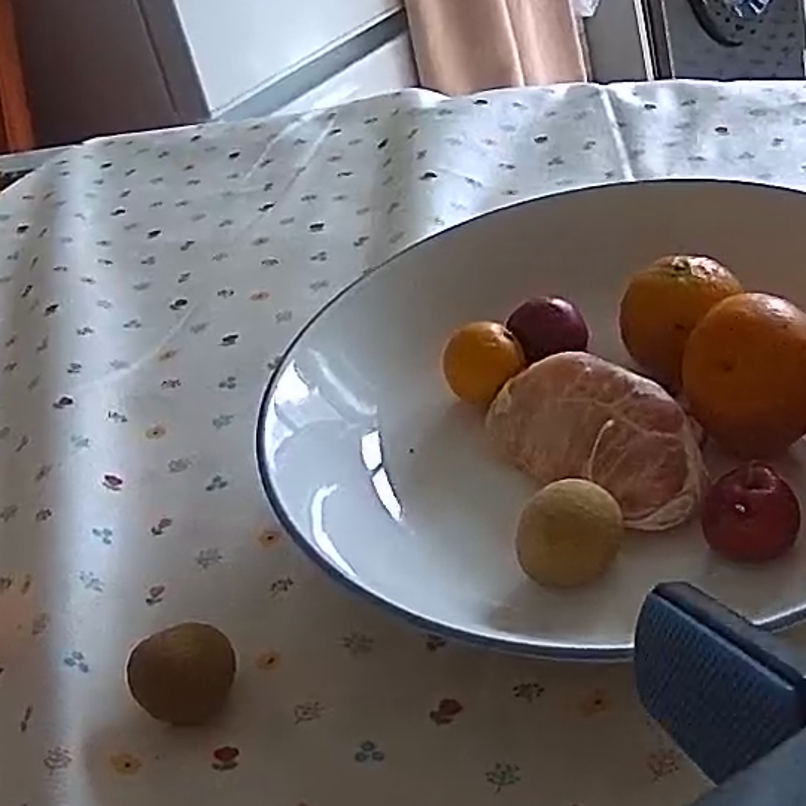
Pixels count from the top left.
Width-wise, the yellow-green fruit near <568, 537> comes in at 2.7 cm.
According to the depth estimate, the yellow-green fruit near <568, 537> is 26.4 cm from the camera.
